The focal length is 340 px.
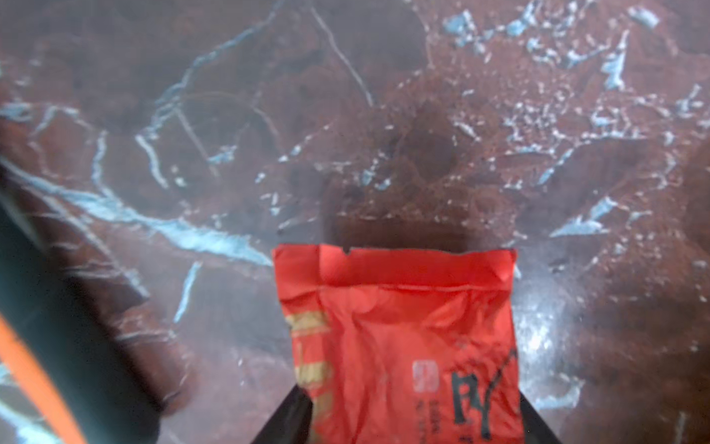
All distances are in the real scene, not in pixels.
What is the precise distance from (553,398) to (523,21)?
3.89 inches

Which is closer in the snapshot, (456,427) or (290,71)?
(456,427)

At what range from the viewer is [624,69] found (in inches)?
2.69

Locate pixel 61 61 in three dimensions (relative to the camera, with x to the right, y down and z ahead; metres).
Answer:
(-0.077, -0.040, 0.099)

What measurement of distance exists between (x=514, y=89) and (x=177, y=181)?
94mm

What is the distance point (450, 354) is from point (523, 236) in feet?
0.124

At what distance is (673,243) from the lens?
0.251ft

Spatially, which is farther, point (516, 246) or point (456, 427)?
point (516, 246)

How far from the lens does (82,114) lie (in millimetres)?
103

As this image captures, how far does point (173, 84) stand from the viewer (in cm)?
9.4

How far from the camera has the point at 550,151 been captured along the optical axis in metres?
0.077

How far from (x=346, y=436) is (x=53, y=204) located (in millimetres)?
107

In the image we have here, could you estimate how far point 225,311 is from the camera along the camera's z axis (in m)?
0.112

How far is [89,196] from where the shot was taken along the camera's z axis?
4.35 inches

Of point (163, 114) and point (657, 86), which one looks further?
point (163, 114)

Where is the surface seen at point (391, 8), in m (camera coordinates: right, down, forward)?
(0.009, -0.047, 0.077)

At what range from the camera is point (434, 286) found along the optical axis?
0.070 meters
